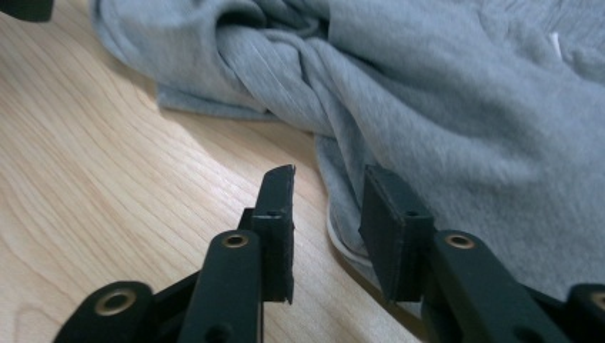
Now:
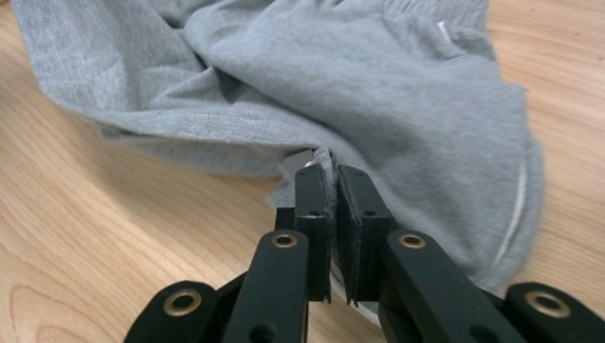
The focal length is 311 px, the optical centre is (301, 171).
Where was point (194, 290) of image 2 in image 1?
on the gripper
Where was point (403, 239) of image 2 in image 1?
on the gripper
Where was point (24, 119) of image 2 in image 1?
[41, 76]
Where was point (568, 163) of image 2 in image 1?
out of view
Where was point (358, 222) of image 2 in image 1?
on the gripper
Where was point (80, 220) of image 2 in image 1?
[110, 223]
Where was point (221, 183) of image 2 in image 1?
hidden
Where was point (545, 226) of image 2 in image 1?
out of view
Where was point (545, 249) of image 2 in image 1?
out of view
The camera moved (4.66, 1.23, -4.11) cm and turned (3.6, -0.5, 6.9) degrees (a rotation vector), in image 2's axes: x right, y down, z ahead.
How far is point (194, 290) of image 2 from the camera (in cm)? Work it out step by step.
In image 1: it moves with the camera, so can't triangulate
Depth by eye ≈ 5.8 cm
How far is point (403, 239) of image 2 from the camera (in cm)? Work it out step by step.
In image 1: it moves with the camera, so can't triangulate
Depth by eye ≈ 7.2 cm
